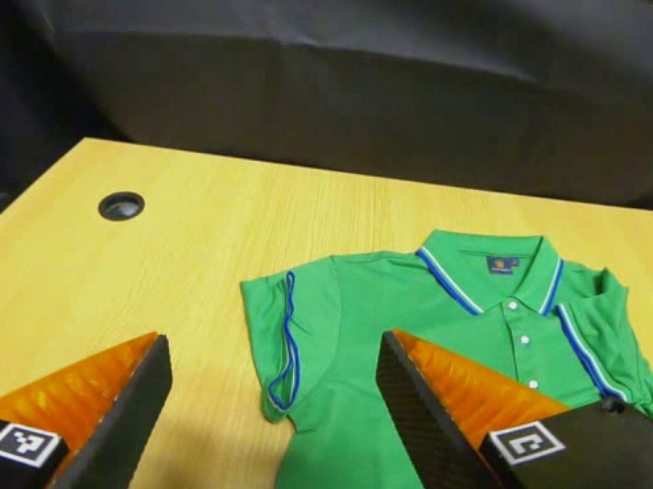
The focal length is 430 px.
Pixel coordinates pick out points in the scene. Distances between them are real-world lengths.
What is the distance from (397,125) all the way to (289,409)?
1.217ft

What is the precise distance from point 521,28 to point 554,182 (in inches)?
9.78

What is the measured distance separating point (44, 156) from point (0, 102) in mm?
122

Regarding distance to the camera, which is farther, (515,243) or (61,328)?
(515,243)

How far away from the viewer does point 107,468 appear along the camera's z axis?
8.1 cm

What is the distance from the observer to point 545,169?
0.511 metres

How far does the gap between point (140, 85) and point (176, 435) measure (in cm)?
44.2

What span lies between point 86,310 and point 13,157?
16.61 inches

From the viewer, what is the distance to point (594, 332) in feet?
1.100

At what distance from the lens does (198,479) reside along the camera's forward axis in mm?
225

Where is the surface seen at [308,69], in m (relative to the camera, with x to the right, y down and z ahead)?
(-0.018, -0.220, 0.431)

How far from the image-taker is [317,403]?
0.279m

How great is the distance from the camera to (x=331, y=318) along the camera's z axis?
13.48 inches

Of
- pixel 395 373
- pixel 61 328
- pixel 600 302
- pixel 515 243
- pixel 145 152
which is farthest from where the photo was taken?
pixel 145 152

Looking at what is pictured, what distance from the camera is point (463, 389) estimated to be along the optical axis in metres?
0.115

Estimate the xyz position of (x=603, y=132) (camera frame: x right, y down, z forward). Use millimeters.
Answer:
(382, -151, 466)

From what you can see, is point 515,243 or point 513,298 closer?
point 513,298

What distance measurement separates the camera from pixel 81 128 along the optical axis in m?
0.501

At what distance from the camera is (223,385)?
11.26 inches

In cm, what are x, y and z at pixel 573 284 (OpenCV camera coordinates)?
(26.4, 5.8, 39.8)

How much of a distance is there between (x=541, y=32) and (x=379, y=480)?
0.506 metres

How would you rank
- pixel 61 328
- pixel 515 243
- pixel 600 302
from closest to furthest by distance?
1. pixel 61 328
2. pixel 600 302
3. pixel 515 243

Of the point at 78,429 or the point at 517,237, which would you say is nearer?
the point at 78,429
